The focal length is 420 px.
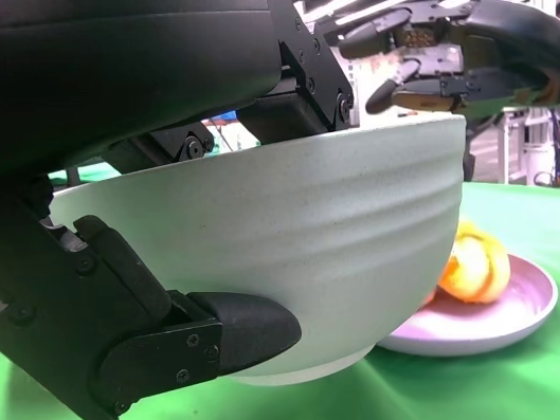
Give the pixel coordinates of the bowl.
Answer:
(294,233)

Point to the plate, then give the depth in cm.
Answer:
(505,311), 34.9 cm

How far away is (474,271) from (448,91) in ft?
0.484

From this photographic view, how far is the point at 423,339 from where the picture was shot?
0.958ft

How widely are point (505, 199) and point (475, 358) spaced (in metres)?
0.462

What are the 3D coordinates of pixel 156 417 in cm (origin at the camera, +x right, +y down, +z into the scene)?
(-8.4, 14.1, 28.5)

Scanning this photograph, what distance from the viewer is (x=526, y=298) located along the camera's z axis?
0.360 metres

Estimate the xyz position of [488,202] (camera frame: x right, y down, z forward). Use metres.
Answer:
(0.342, -0.012, 0.670)

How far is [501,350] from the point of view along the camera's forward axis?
0.303 metres

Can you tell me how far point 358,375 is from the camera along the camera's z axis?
0.984 feet

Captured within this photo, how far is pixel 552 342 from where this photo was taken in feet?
0.996

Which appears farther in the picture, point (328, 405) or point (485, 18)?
point (485, 18)

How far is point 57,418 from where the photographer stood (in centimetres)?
29.7

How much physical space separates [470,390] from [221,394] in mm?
169

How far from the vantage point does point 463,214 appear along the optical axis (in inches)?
24.86

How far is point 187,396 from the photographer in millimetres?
301

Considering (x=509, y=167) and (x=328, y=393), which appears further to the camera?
(x=509, y=167)
